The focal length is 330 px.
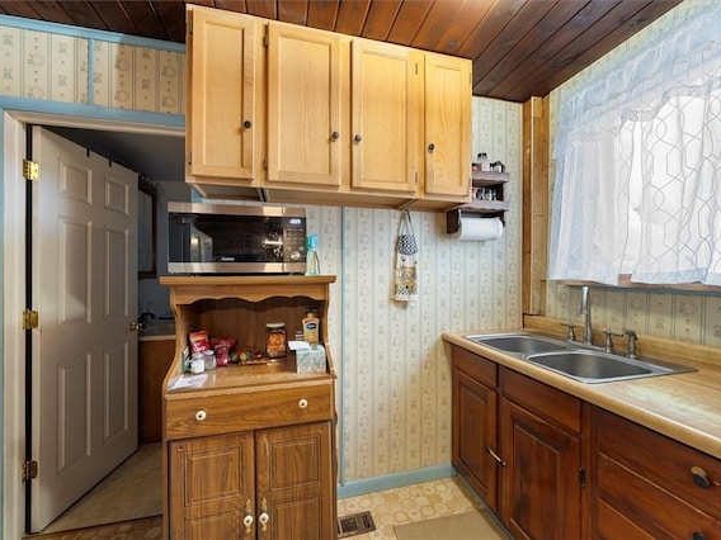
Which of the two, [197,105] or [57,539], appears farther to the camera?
[57,539]

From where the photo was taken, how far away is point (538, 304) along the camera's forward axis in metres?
2.16

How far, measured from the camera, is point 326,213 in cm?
189

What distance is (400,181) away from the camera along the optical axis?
1597 mm

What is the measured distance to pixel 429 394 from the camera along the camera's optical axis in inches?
82.1

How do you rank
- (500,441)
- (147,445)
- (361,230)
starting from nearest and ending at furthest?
(500,441) < (361,230) < (147,445)

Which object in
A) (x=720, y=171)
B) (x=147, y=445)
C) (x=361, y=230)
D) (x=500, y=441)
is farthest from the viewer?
(x=147, y=445)

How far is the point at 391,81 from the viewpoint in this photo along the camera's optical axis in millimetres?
1588

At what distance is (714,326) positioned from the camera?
1333 millimetres

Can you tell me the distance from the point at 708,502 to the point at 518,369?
660 mm

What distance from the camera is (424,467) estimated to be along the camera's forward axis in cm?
206

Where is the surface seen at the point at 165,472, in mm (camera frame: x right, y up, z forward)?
(-729, -760, 1259)

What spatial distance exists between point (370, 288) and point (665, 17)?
74.2 inches

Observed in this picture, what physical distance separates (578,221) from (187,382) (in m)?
2.15

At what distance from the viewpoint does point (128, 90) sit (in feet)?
5.30

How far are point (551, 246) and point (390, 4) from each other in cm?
159

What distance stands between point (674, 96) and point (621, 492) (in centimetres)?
157

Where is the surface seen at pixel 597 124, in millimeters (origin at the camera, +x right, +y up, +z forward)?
(1275, 781, 1749)

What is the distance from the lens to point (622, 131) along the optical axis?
1627 mm

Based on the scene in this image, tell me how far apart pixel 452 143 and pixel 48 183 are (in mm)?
2040

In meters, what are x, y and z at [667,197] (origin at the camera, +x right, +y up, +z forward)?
(1.36, 0.32, 1.44)

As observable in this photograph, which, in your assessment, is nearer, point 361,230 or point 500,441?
point 500,441
